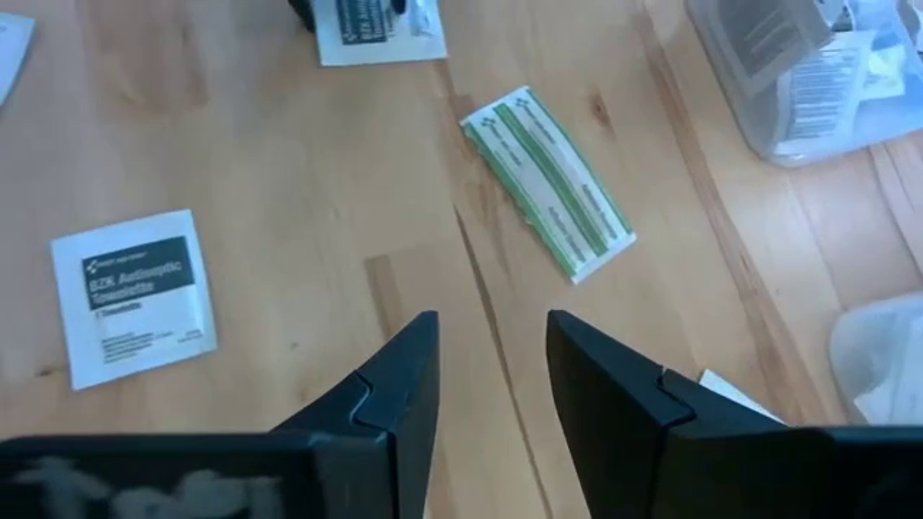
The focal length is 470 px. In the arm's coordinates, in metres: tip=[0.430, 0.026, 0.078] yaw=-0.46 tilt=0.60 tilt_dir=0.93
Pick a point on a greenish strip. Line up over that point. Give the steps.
Greenish strip: pixel (527, 203)
Spot straight below the gripper: (459, 349)
Gap right in the picture ≈ 0.031 m
Gap up in the picture ≈ 0.064 m
Picture right, in the arm's axes = (cos(yaw), sin(yaw)) = (cos(-0.46), sin(-0.46)) = (0.896, -0.444)
Picture up, in the arm's axes = (-sin(yaw), cos(yaw)) = (0.444, 0.896)
Move = gap right × picture right + gap up × picture up = 0.031 × (0.896, -0.444) + 0.064 × (0.444, 0.896) = (0.056, 0.044) m
Target = tip + move = (0.430, 0.026) + (0.056, 0.044) = (0.486, 0.070) m
Length of the move = √(0.056² + 0.044²) = 0.071 m
Lined up already (within 0.02 m)? 0.071 ≥ 0.02, so no
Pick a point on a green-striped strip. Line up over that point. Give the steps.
Green-striped strip: pixel (534, 149)
Spot straight below the gripper: (459, 349)
Gap right in the picture ≈ 0.035 m
Gap up in the picture ≈ 0.090 m
Picture right, in the arm's axes = (cos(yaw), sin(yaw)) = (cos(-0.46), sin(-0.46)) = (0.896, -0.444)
Picture up, in the arm's axes = (-sin(yaw), cos(yaw)) = (0.444, 0.896)
Move = gap right × picture right + gap up × picture up = 0.035 × (0.896, -0.444) + 0.090 × (0.444, 0.896) = (0.071, 0.065) m
Target = tip + move = (0.430, 0.026) + (0.071, 0.065) = (0.501, 0.091) m
Length of the move = √(0.071² + 0.065²) = 0.096 m
Lined up already (within 0.02 m)? 0.096 ≥ 0.02, so no
